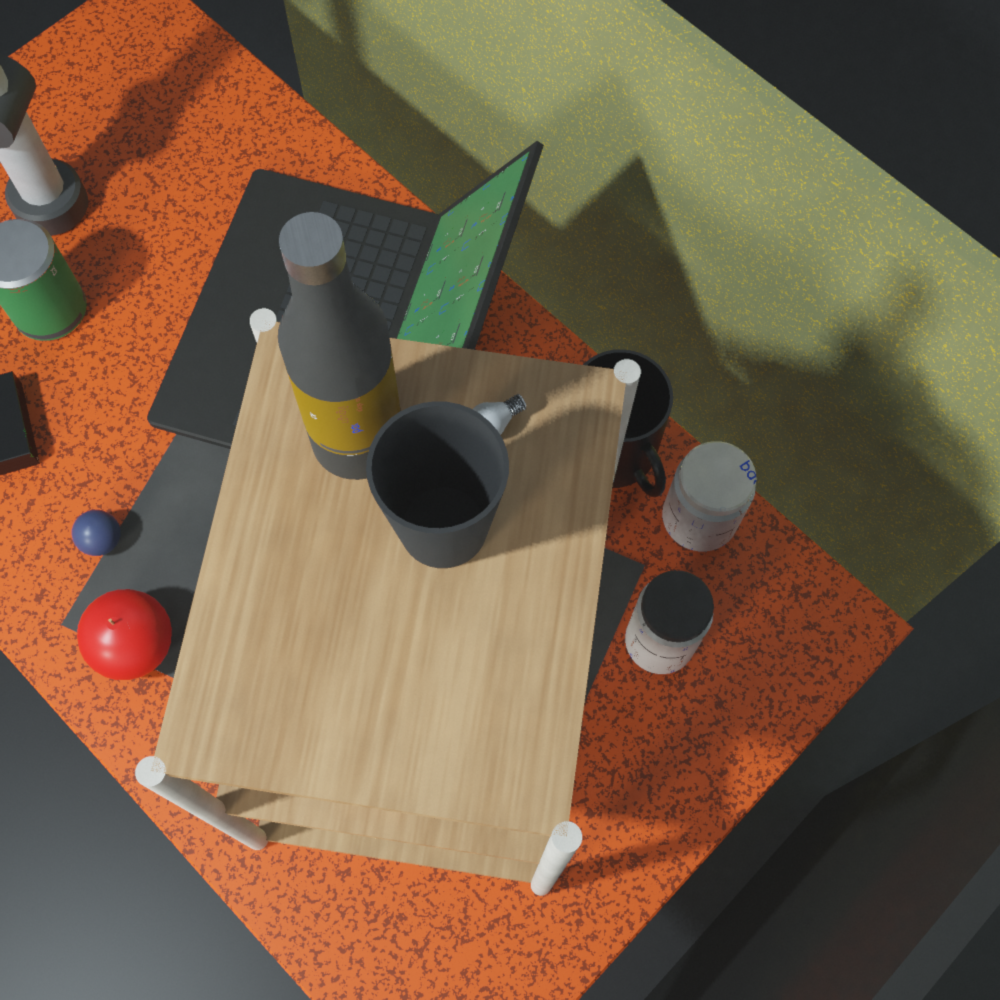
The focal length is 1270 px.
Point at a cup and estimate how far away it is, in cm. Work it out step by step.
Location: (438, 480)
Opposite edges: (406, 549), (461, 405)
Size in pixels = √((461 − 406)² + (549 − 405)²) = 154 px
Physical size ≈ 9.1 cm
Depth = focal length × physical size ÷ size in pixels = 1270 × 9.1 ÷ 154 = 75.0 cm
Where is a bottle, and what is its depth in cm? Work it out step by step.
Location: (334, 348)
Opposite edges: (284, 361), (387, 329)
Size in pixels = √((387 − 284)² + (361 − 329)²) = 108 px
Physical size ≈ 5.8 cm
Depth = focal length × physical size ÷ size in pixels = 1270 × 5.8 ÷ 108 = 68.2 cm
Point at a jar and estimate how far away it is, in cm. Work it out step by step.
Location: (669, 621)
Opposite edges: (637, 602), (700, 640)
Size in pixels = √((700 − 637)² + (640 − 602)²) = 74 px
Physical size ≈ 6.1 cm
Depth = focal length × physical size ÷ size in pixels = 1270 × 6.1 ÷ 74 = 104.7 cm
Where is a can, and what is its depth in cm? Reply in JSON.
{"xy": [37, 282], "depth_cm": 116.3}
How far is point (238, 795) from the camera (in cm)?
91.0
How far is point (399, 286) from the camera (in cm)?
126.5
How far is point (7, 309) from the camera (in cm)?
120.1
